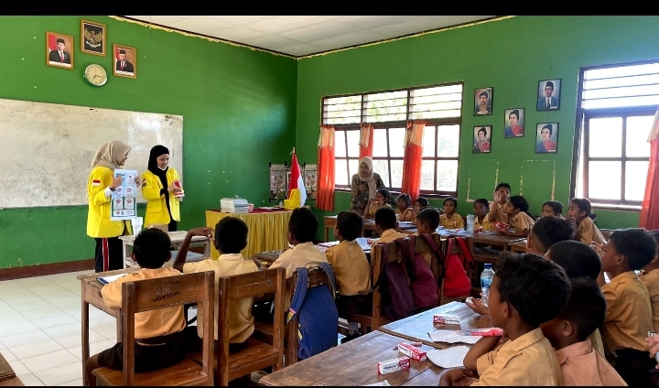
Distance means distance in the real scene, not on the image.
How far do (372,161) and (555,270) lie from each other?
236 inches

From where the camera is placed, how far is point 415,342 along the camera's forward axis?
166cm

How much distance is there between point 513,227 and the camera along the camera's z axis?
4953mm

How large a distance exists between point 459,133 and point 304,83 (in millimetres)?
3053

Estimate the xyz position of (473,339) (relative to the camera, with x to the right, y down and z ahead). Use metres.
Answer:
(0.54, 0.54, 1.70)

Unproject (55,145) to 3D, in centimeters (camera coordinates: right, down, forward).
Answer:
(-318, -56, 527)

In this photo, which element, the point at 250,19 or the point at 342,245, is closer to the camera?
the point at 342,245

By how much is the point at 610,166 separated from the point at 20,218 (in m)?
6.69

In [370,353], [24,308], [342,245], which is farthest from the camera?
[24,308]

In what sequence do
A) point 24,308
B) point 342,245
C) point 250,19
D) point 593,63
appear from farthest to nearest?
point 250,19 → point 593,63 → point 24,308 → point 342,245

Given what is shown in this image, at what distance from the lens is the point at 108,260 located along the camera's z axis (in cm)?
412

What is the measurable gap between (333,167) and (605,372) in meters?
6.39

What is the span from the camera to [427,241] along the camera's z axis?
3.11m

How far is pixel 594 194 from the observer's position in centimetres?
520

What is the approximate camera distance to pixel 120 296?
197 centimetres

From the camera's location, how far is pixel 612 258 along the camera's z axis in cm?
196

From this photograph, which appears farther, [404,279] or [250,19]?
[250,19]

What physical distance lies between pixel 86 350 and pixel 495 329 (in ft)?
6.81

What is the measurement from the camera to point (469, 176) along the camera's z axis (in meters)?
6.03

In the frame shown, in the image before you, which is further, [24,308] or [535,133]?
[535,133]

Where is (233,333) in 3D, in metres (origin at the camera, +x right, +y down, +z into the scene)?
(-0.46, 0.66, 2.16)

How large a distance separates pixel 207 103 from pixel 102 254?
3.25 m

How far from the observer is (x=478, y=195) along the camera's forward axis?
19.5 feet
